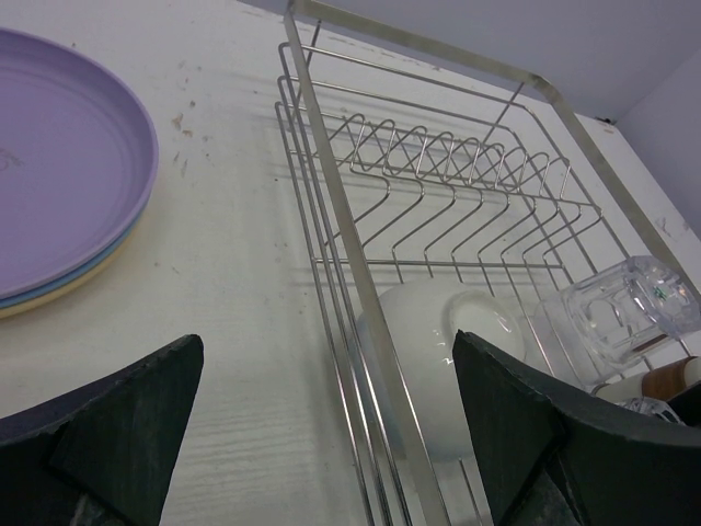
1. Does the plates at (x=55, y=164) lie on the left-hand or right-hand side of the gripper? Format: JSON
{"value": "left"}
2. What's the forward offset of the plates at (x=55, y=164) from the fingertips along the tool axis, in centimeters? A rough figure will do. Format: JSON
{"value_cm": 14}
